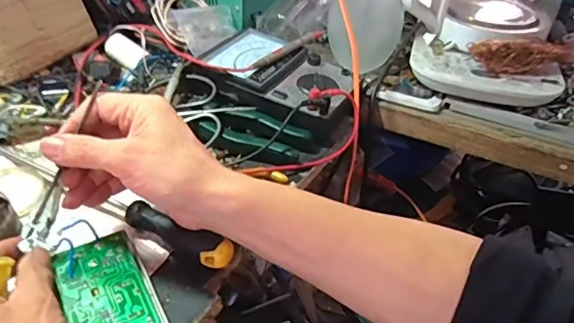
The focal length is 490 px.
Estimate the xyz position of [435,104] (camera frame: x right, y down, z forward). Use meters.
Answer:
(0.167, -0.065, 0.557)

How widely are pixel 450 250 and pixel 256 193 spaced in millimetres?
141

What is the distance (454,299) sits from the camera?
13.24 inches

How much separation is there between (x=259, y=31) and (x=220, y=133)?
7.01 inches

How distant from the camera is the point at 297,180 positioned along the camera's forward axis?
1.577 ft

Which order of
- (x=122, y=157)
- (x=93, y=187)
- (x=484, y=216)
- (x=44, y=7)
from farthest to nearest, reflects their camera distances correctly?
(x=484, y=216) > (x=44, y=7) > (x=93, y=187) > (x=122, y=157)

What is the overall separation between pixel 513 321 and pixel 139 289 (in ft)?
0.84

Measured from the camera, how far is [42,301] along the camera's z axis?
30.3 cm

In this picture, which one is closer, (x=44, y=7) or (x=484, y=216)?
(x=44, y=7)

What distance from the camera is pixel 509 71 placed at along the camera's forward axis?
1.790 feet

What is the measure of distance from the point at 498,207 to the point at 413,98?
1.308ft

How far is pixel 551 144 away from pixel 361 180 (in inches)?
8.92

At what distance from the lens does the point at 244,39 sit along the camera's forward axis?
0.59 metres

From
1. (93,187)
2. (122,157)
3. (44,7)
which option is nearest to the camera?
(122,157)

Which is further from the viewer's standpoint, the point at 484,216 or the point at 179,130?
the point at 484,216

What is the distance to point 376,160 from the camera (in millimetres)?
881

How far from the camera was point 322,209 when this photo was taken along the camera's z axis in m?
0.35

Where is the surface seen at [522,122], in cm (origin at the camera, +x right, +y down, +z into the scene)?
(25.2, -4.2, 52.9)

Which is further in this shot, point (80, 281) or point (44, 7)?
point (44, 7)

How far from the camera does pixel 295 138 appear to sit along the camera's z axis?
505 mm

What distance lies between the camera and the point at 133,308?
341 mm

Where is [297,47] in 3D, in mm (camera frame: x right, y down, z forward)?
(12, -133, 574)

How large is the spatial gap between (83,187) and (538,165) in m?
0.44
